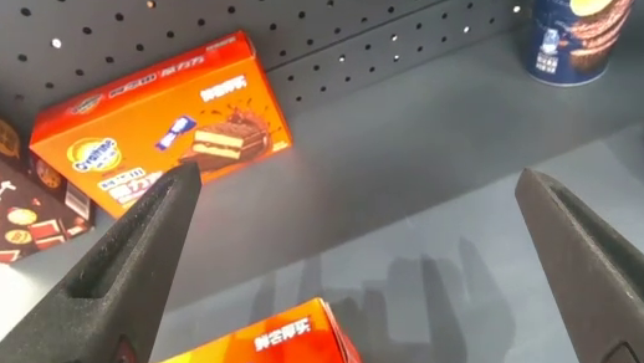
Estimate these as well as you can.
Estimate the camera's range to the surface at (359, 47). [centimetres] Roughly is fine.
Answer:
~37 cm
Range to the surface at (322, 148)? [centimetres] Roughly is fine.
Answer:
~37 cm
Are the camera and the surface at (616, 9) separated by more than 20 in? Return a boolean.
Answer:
false
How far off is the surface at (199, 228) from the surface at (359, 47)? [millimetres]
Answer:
~212 mm
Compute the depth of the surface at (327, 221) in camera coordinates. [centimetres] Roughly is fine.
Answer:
~32 cm
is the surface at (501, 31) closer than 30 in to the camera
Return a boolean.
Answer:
true
